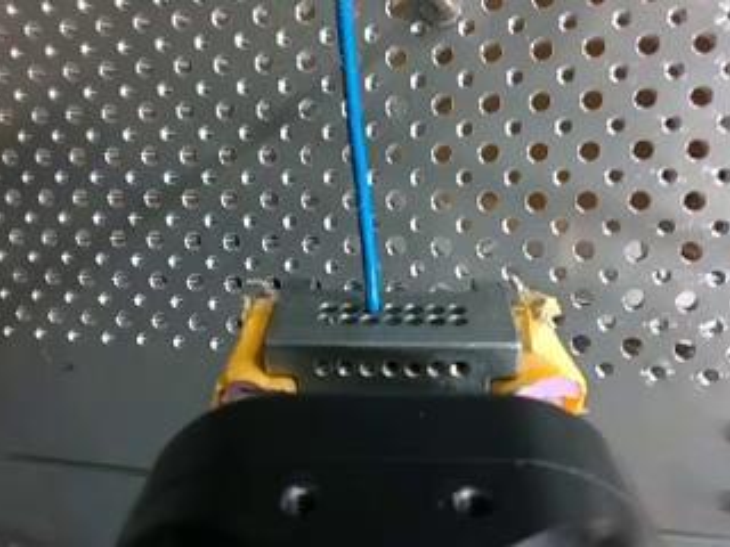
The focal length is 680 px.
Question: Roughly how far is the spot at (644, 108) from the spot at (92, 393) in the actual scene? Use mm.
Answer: approximately 316 mm

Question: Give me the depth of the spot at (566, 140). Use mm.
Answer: approximately 292 mm

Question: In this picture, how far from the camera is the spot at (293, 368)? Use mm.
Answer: approximately 115 mm

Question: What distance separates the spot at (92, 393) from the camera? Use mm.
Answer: approximately 386 mm

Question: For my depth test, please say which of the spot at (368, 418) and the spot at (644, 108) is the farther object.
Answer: the spot at (644, 108)

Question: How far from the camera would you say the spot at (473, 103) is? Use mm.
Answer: approximately 301 mm

